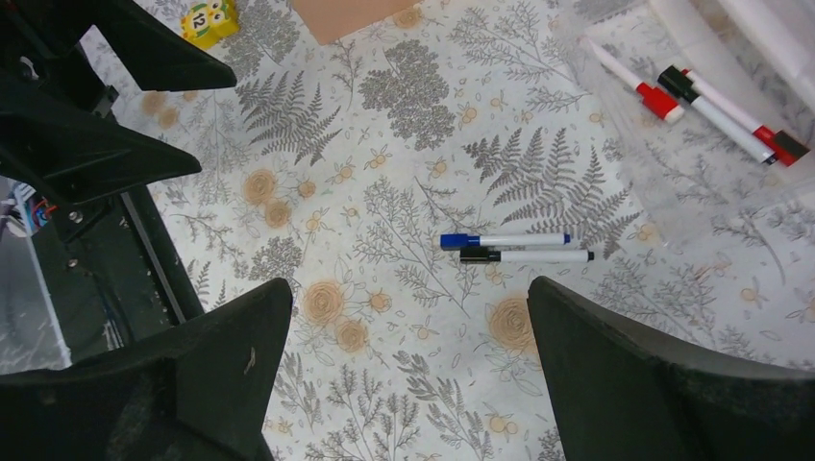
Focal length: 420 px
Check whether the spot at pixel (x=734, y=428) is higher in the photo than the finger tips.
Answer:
No.
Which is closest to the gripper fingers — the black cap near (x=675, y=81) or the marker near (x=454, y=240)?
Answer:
Looks like the marker.
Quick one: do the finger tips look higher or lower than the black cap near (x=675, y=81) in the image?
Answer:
The finger tips are lower in the image.
